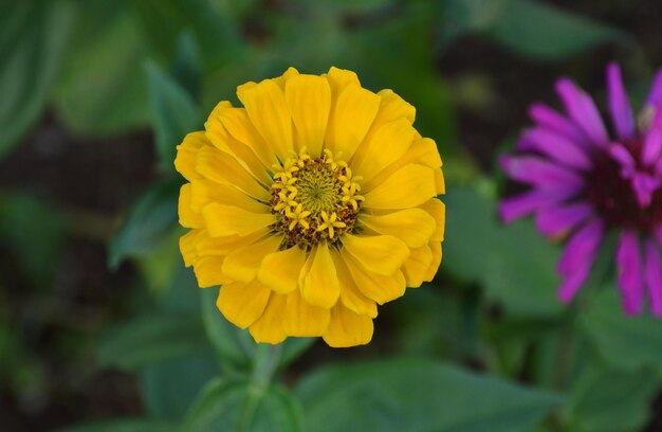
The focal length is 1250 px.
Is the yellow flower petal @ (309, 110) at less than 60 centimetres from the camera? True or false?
true
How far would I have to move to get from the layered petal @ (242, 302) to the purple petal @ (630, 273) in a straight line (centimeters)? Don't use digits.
fourteen centimetres
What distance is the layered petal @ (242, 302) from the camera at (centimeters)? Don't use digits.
thirty centimetres
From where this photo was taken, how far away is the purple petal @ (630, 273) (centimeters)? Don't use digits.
thirty-eight centimetres
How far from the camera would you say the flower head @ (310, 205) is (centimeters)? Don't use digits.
thirty-two centimetres
